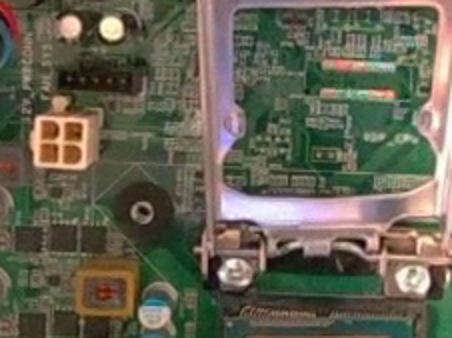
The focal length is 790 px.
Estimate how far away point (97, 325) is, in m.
0.163
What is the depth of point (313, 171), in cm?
16.3
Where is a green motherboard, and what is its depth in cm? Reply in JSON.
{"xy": [333, 81], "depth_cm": 16.1}
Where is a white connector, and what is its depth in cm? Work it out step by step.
Location: (65, 133)
Endpoints: (33, 131), (98, 136)
Span in the image = sqrt((98 - 33)^2 + (136 - 131)^2) = 65 px
Actual span: about 1.2 cm
Depth = focal length * actual span / span in the image = 790 * 1.2 / 65 = 14.6 cm
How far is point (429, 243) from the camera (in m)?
0.159
